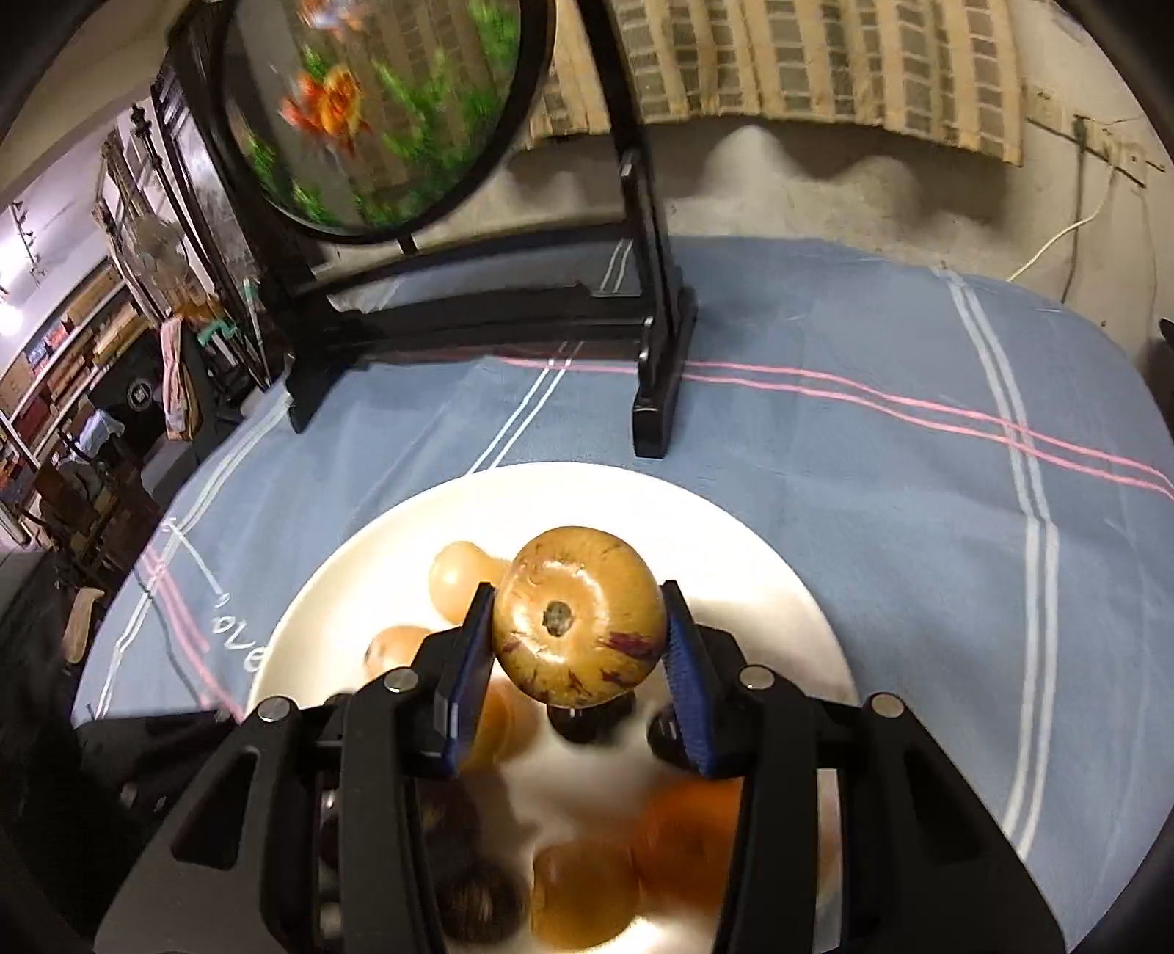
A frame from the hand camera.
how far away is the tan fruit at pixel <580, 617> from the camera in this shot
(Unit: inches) ~3.7 in
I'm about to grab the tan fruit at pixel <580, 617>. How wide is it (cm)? ~4.0 cm
